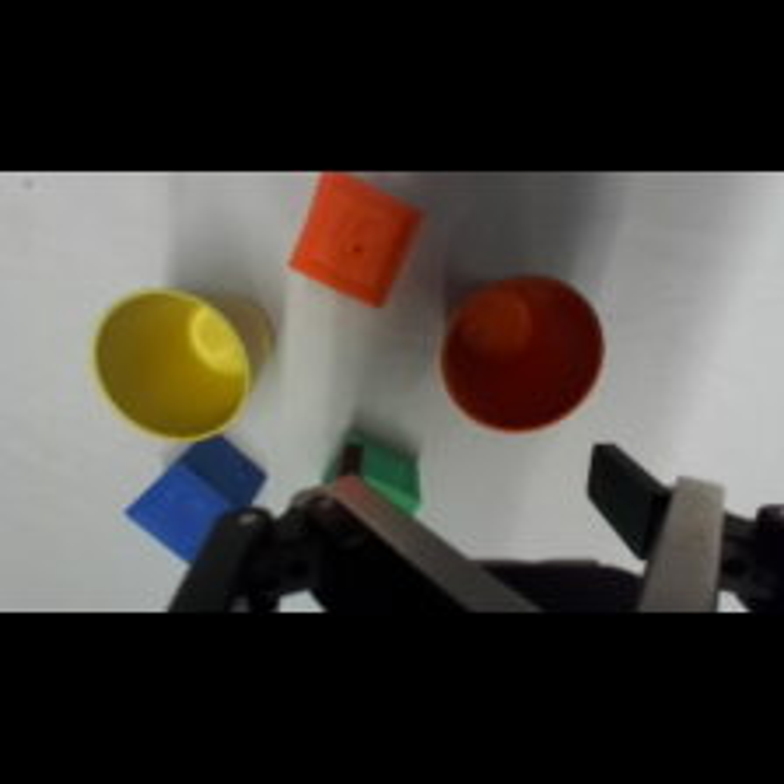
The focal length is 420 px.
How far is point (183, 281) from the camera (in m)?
0.274
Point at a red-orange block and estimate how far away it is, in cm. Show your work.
Position in the image: (355, 239)
Edges: (310, 218), (402, 261)
Size in pixels = √((402 - 310)² + (261 - 218)²) = 102 px
Real size ≈ 5.2 cm
Distance from the camera = focal length × real size / size in pixels = 420 × 5.2 / 102 = 21.4 cm
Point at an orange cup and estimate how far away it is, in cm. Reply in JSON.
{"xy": [523, 355], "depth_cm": 28.1}
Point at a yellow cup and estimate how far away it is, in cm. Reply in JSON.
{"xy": [169, 362], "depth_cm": 26.5}
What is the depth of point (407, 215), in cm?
21.4
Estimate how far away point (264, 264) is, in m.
0.270
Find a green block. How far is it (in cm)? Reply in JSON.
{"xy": [379, 470], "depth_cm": 27.4}
